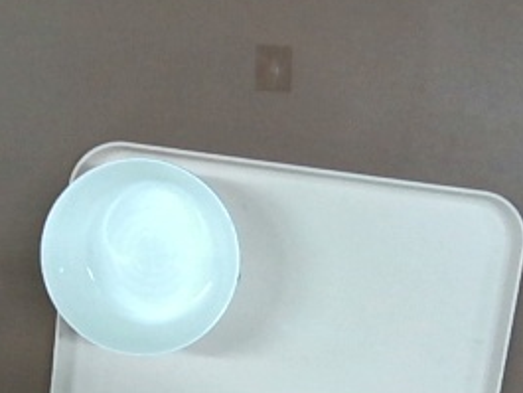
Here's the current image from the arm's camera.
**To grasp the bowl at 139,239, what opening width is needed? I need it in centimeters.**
about 11.8 centimeters

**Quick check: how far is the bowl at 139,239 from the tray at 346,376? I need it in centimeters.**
about 16.9 centimeters

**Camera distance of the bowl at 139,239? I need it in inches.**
about 19.5 inches

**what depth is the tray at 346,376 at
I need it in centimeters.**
about 53.2 centimeters

